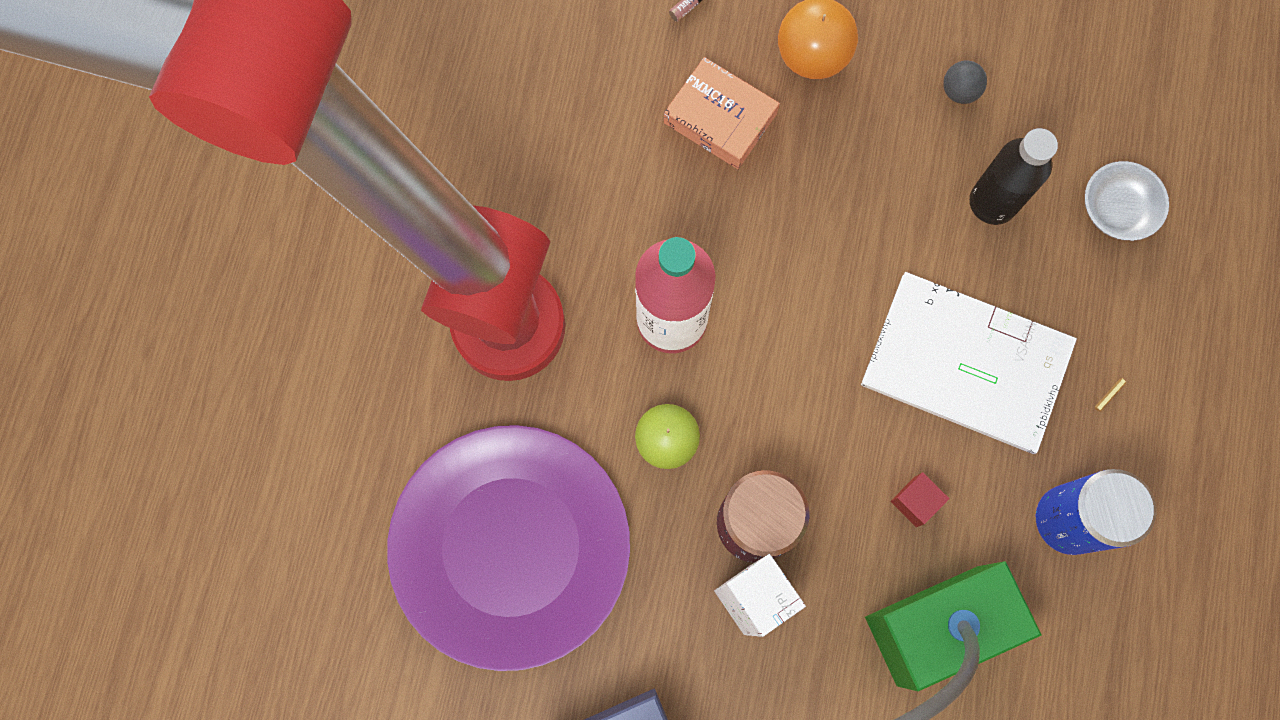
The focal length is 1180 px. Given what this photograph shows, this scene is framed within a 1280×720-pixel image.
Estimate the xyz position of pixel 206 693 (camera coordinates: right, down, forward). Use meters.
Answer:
(-0.399, 0.307, 1.088)

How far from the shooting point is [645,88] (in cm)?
121.8

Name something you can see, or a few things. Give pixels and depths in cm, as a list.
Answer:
- box [721, 112]: 118.2 cm
- ball [965, 82]: 117.4 cm

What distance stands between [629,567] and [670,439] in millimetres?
131

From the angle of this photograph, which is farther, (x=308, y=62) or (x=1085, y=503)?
(x=1085, y=503)

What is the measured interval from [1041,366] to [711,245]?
1.118 ft

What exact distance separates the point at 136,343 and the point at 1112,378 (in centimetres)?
95.5

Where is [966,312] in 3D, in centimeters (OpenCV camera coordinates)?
(31.8, -4.6, 115.2)

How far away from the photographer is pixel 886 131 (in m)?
1.21

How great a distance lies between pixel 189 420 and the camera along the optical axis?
114.4 centimetres

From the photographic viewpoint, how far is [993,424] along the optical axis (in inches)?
44.38

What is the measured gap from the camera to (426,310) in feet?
3.21

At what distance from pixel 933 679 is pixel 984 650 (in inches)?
1.99

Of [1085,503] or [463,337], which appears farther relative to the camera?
[463,337]

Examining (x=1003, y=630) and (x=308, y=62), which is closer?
(x=308, y=62)

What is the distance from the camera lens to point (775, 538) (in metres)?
1.01

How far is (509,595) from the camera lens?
110.2 centimetres

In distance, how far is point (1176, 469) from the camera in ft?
3.70
